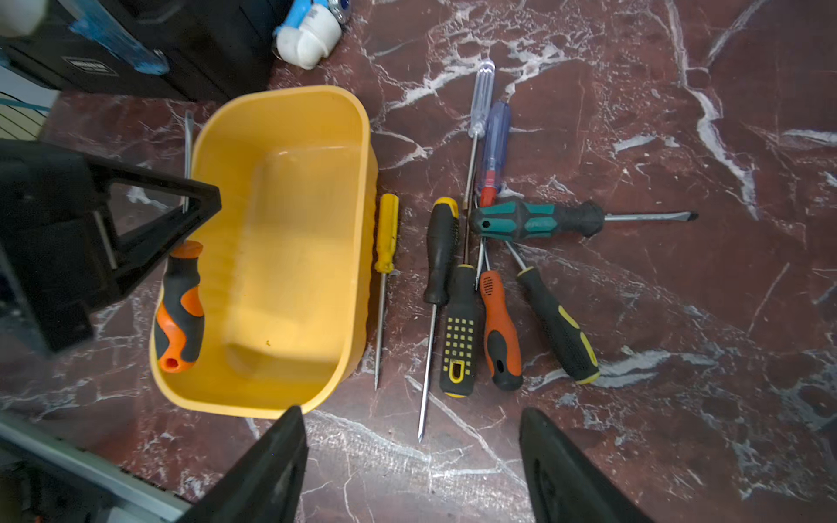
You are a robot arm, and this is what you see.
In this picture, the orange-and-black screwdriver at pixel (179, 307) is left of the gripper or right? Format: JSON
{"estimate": "left"}
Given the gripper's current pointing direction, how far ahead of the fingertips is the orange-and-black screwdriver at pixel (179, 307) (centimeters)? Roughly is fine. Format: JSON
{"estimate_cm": 9}
